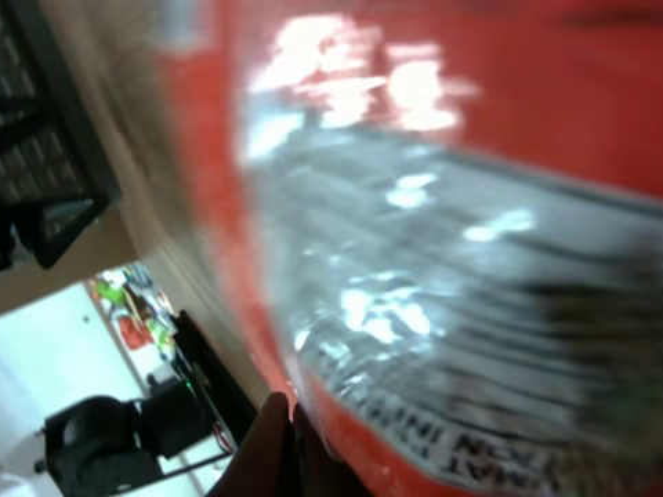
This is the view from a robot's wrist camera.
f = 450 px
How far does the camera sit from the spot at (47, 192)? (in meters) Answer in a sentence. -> The depth is 0.526 m.
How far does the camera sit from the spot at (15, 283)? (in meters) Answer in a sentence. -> The depth is 0.722 m.
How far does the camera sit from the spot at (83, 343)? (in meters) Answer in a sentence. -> The depth is 2.272 m.
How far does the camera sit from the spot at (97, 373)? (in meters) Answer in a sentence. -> The depth is 2.329 m.
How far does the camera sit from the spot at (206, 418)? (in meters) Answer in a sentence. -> The depth is 0.404 m.
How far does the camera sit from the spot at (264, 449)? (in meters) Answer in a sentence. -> The depth is 0.067 m.
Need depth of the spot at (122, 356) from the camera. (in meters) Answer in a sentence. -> That's 2.327 m.
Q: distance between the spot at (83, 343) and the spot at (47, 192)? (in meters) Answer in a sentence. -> It comes to 2.077 m.
